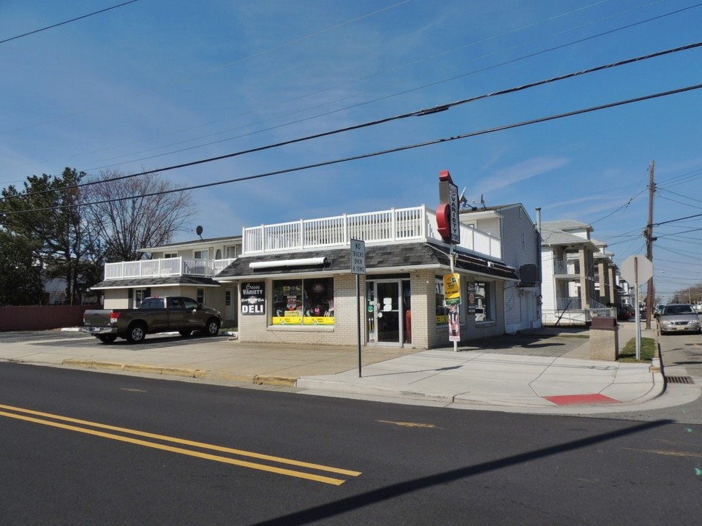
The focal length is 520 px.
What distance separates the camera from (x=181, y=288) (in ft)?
109

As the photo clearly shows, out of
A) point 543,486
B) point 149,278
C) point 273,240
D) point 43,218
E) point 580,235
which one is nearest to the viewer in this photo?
point 543,486

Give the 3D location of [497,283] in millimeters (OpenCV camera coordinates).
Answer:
(6645, 945, 23547)

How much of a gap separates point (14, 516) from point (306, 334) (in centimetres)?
1504

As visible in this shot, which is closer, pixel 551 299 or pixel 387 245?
pixel 387 245

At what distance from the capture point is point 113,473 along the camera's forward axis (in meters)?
5.31

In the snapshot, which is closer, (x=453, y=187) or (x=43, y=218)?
(x=453, y=187)

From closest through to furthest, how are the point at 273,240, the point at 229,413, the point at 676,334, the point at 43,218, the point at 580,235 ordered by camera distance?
the point at 229,413 < the point at 273,240 < the point at 676,334 < the point at 43,218 < the point at 580,235

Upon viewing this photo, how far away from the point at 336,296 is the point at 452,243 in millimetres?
4753

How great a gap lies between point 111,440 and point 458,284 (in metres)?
10.5

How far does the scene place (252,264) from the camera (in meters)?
19.7

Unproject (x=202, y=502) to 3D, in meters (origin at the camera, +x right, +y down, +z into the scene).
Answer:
(-1.29, 2.09, 4.54)

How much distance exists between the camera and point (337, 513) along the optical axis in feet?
14.0

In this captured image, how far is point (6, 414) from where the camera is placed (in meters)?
8.10

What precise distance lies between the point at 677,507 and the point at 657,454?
5.68 ft

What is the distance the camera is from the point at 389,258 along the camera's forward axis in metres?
16.9

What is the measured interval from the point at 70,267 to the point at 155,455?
140 ft

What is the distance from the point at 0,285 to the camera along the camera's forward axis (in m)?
39.9

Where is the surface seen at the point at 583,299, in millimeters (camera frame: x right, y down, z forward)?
(19300, 3009, 43188)

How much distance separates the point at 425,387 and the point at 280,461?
5.11 m

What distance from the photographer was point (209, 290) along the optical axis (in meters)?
34.9

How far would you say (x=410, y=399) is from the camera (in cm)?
971
